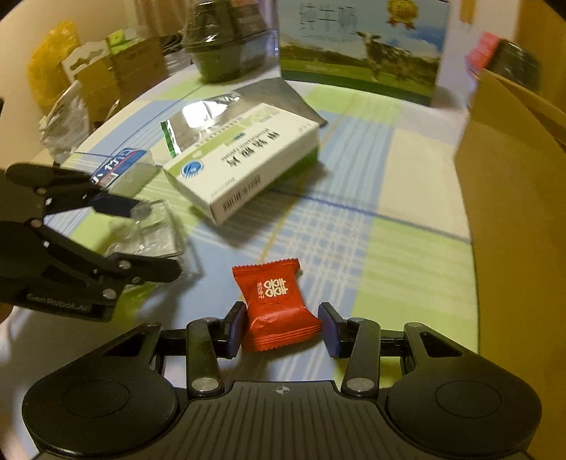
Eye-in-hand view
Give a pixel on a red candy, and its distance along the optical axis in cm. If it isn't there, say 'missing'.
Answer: column 278, row 304, 13.6 centimetres
